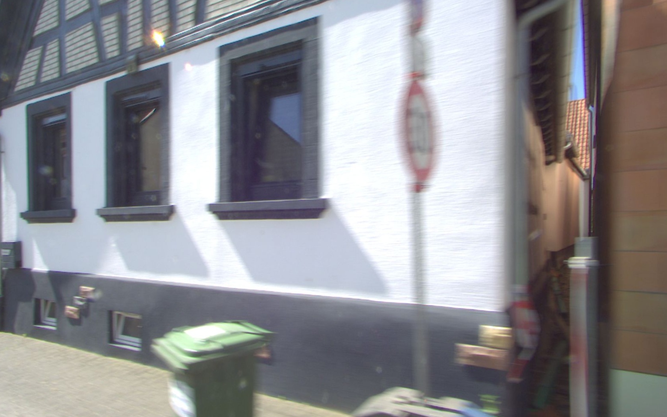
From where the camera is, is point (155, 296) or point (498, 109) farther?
point (155, 296)

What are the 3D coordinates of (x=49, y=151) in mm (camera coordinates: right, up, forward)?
(-4031, 774, 5744)

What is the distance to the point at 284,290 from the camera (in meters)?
3.60

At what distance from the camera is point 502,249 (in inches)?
111

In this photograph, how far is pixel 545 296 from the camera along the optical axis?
5.44 m

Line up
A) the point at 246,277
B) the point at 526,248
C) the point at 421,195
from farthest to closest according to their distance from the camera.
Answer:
1. the point at 246,277
2. the point at 526,248
3. the point at 421,195

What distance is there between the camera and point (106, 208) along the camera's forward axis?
185 inches

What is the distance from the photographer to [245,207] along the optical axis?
146 inches

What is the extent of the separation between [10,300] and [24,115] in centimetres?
258

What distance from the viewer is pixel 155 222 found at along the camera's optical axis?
14.6ft

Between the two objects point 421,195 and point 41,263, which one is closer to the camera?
point 421,195

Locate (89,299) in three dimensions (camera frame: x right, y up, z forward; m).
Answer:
(-2.94, -1.05, 4.83)

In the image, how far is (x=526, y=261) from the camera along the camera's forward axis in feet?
10.3

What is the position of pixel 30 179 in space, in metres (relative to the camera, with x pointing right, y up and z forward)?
(-4.23, 0.40, 5.63)

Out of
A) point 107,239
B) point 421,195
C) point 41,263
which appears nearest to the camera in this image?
point 421,195

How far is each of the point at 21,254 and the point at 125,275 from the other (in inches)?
92.1

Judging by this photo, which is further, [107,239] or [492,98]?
[107,239]

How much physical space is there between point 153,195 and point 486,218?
140 inches

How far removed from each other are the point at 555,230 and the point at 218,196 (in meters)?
11.7

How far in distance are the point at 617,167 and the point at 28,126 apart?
277 inches

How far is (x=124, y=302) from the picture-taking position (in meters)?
4.44

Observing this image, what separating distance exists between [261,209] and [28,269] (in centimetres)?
426

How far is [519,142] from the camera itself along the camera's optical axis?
3.20 metres
